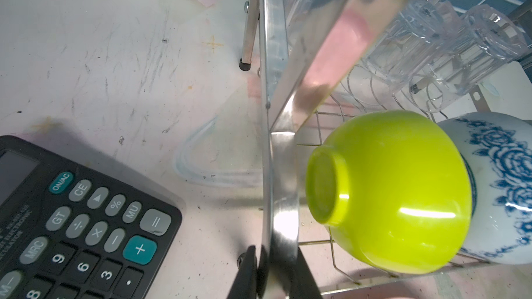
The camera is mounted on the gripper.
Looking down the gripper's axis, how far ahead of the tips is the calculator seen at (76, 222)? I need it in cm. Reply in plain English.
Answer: Projected onto the approach axis, the distance from the fingertips to the calculator seen at (76, 222) comes to 5.1 centimetres.
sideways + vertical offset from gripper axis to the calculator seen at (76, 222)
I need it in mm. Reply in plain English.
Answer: To line the gripper up with the calculator seen at (76, 222) in its own frame, it should move 153 millimetres to the left and 35 millimetres down.
